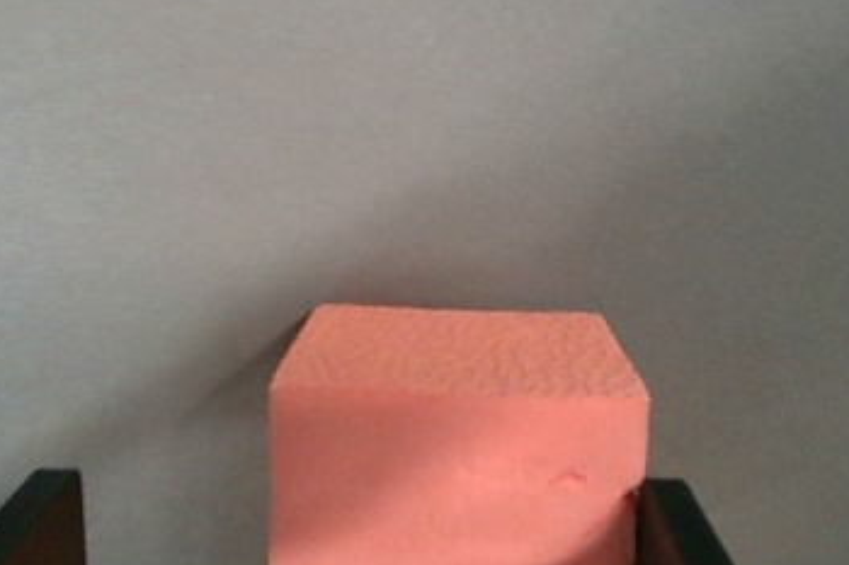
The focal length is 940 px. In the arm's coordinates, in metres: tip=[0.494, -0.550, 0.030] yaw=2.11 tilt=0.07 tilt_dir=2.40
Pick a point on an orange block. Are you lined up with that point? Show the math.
Orange block: pixel (459, 515)
Spot straight below the gripper: (360, 530)
Error right in the picture: about 0.016 m
Error up in the picture: about 0.010 m
Picture right, in the arm's axes = (cos(yaw), sin(yaw)) = (cos(2.11), sin(2.11)) = (-0.513, 0.858)
Picture up, in the arm's axes = (-sin(yaw), cos(yaw)) = (-0.858, -0.513)
Move = error right * picture right + error up * picture up = 0.016 * (-0.513, 0.858) + 0.010 * (-0.858, -0.513) = (-0.017, 0.009) m
Goal = tip + move = (0.494, -0.550) + (-0.017, 0.009) = (0.477, -0.541) m
Distance to move = sqrt((-0.017)^2 + 0.009^2) = 0.019 m
Lined up (within 0.02 m)? 0.019 < 0.02, so yes
